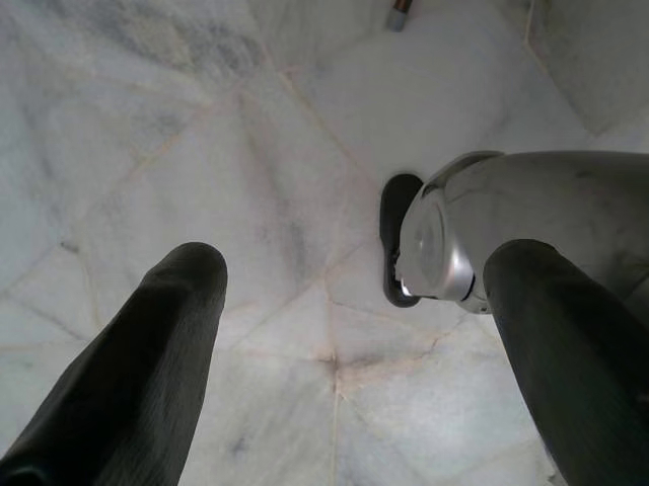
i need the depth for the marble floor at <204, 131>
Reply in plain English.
It's 59.9 cm away.
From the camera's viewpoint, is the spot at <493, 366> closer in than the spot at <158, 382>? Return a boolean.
False
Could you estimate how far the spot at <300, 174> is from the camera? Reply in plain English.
The spot at <300, 174> sits about 59.8 cm away.
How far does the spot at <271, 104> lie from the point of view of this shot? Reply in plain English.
Approximately 58.7 cm.
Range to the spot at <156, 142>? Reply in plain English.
Somewhere near 60.5 cm.
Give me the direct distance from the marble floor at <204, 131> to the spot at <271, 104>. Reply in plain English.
roughly 10.5 cm
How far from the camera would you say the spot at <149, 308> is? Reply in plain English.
Close to 7.1 cm.
